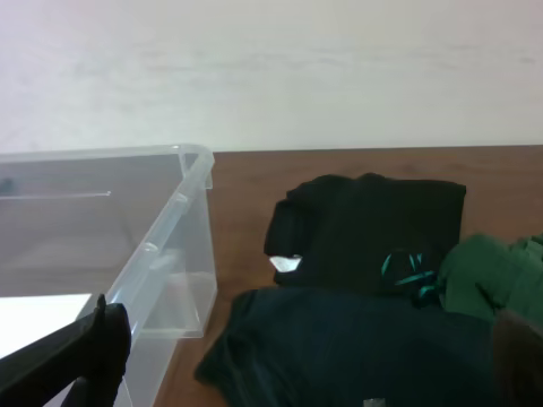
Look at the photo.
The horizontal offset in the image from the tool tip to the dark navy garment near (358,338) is 1.3 inches right.
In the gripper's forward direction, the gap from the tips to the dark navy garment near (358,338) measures 4.4 inches.
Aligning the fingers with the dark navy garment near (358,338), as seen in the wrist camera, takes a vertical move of 4.4 inches down.
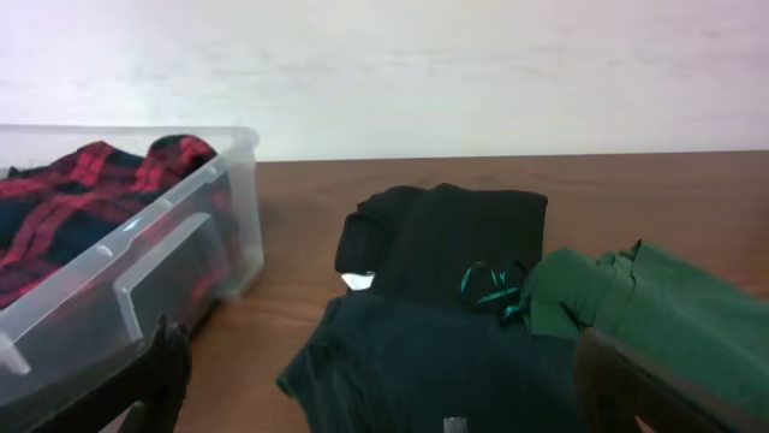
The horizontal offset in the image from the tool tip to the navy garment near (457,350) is 1.9 inches right.
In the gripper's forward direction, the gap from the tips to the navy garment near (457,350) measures 4.6 inches.
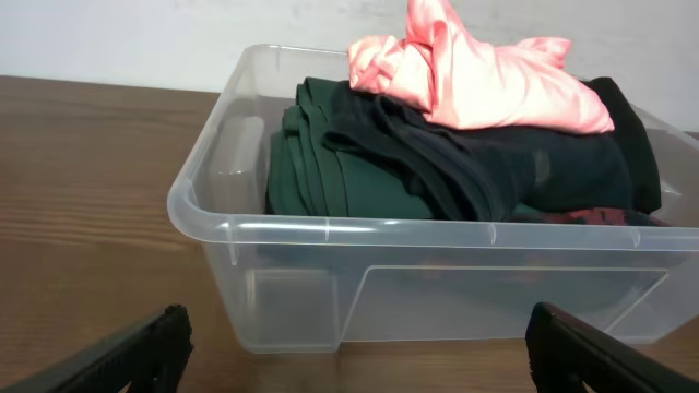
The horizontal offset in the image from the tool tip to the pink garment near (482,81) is 3.5 inches right.
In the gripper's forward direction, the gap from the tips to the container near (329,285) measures 3.4 inches.
